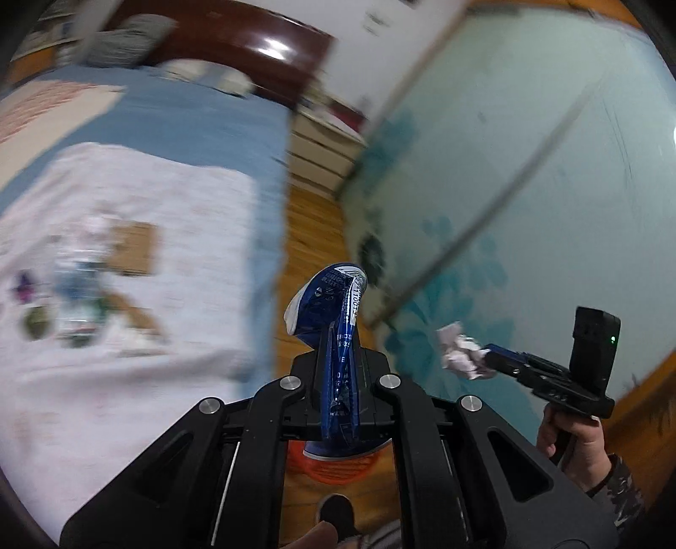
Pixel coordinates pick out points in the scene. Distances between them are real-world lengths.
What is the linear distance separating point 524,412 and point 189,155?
1101 millimetres

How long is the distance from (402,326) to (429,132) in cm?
98.1

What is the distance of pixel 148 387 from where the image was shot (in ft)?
0.586

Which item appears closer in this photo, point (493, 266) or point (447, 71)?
point (493, 266)

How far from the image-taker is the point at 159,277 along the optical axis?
0.937ft

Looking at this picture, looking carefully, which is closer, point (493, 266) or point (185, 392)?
point (185, 392)

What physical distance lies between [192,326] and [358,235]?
1.268 m

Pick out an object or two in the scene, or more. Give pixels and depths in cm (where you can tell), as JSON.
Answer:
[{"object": "crushed blue Pepsi can", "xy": [333, 312]}, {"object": "teal wall", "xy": [528, 190], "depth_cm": 64.5}]

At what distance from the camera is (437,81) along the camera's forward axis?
1192 millimetres

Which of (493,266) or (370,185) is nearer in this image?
(493,266)

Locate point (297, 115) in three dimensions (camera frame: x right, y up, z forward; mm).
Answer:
(-244, 946, 1364)

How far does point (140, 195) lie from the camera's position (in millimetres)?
364

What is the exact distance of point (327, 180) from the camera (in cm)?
172.2

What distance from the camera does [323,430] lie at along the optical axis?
6.6 centimetres

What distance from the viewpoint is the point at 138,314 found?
0.765 feet

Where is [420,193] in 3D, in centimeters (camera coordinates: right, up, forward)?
(37.9, 35.5, 111.5)

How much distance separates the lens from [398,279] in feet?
3.572
